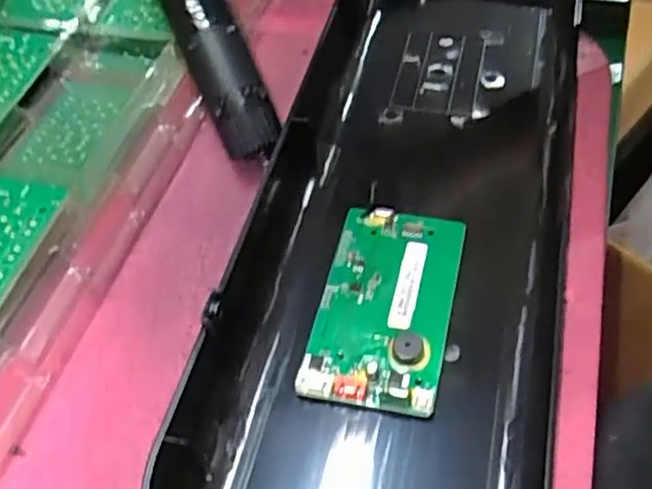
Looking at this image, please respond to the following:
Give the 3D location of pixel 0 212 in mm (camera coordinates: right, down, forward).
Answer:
(-158, -14, 346)

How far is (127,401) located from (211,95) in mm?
156

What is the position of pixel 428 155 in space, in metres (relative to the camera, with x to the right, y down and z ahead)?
(0.076, -0.065, 0.495)

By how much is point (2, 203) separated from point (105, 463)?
145 millimetres

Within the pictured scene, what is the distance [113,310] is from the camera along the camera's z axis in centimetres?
32.9

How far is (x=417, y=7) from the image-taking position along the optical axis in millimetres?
506

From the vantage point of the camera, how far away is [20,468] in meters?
0.285

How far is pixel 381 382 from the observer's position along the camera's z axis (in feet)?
0.926

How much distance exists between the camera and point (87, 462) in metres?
0.284

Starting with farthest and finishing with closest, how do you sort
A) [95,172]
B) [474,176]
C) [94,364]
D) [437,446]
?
[474,176] > [95,172] > [94,364] > [437,446]

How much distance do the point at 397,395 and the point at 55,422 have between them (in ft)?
0.492

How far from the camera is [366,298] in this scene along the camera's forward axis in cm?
31.4

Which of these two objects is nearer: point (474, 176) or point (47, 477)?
point (47, 477)

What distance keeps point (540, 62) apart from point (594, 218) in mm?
117

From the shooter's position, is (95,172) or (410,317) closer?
(410,317)

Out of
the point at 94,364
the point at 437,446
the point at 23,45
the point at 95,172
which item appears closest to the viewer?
the point at 437,446

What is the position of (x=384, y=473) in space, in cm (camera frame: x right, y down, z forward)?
(2.5, 9.7, 27.5)

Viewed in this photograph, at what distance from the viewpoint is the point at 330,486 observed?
0.273 meters

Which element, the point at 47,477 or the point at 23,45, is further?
the point at 23,45

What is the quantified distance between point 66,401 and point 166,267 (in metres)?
0.080

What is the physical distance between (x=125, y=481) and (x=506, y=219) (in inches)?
12.97

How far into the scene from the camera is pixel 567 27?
42.8 cm

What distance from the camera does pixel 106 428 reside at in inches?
11.52
